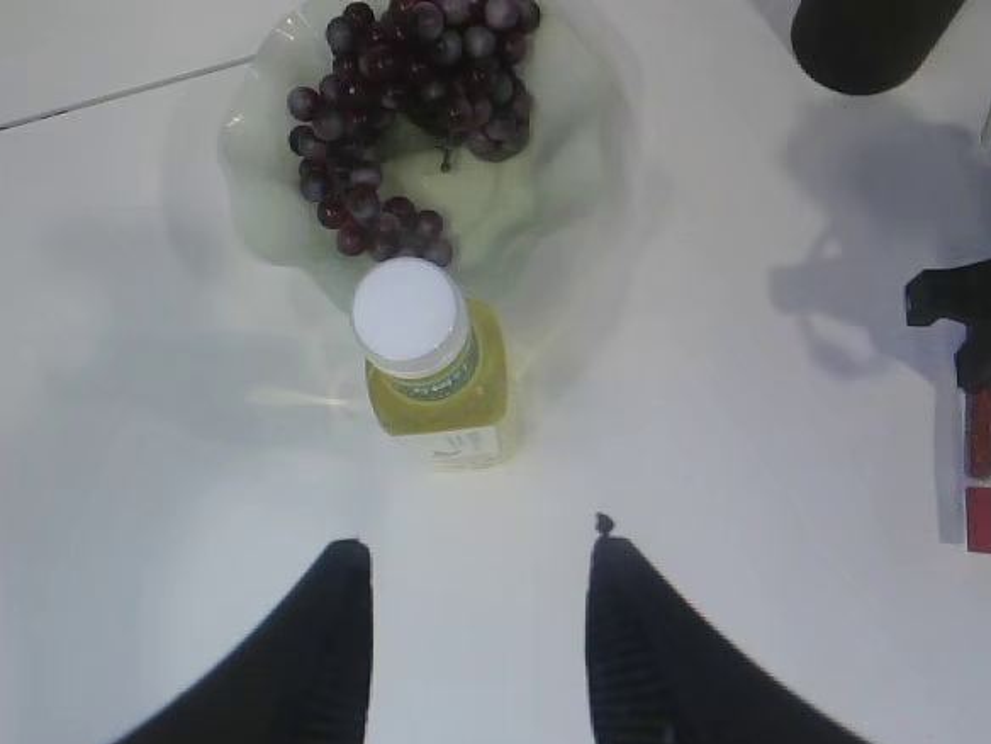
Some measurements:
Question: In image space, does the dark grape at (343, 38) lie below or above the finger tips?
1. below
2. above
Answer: 2

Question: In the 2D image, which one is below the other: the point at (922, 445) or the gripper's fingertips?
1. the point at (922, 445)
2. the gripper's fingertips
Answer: 2

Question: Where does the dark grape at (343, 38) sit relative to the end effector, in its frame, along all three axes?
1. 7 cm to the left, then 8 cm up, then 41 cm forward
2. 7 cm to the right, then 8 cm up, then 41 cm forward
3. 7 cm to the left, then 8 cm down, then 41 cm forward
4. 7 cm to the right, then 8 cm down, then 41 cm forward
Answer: 1

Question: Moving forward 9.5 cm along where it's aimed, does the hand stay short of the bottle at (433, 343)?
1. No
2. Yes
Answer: 2

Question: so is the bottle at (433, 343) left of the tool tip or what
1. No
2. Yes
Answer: 2

